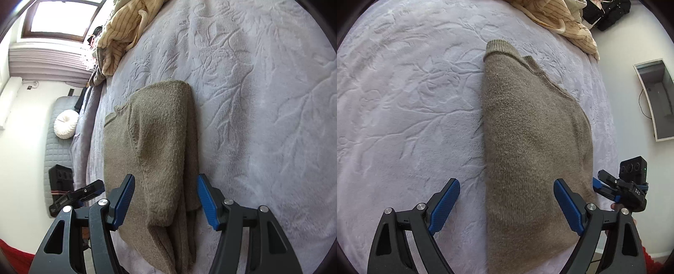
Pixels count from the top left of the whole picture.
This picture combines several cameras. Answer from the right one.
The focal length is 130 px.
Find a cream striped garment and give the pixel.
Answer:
[564,19]

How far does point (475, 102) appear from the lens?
0.130m

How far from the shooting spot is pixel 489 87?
112mm

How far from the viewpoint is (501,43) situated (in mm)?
118

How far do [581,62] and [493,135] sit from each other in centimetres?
43.5

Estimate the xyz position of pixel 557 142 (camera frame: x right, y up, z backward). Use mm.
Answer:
(61, 0, -146)

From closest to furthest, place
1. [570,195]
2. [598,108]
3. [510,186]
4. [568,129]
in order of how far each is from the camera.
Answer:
[570,195] → [510,186] → [568,129] → [598,108]

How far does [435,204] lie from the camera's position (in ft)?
0.231

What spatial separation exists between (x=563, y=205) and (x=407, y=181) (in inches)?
5.19

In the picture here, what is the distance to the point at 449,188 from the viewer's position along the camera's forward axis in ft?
0.297

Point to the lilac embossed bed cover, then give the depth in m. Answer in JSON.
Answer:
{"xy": [410, 95], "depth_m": 0.094}

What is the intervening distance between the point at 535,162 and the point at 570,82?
0.232 m

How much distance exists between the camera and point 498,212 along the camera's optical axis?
0.100 metres

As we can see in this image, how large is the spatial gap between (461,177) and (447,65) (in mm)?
118

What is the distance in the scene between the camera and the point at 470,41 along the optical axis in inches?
5.03

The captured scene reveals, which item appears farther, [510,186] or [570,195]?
[510,186]

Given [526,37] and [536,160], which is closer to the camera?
[536,160]

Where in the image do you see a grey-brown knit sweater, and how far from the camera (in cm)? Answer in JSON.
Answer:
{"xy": [526, 137], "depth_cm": 11.3}

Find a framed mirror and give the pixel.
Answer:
[657,98]

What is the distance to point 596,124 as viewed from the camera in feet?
0.966

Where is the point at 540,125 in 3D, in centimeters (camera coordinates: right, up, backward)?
(3.5, 1.8, -12.8)
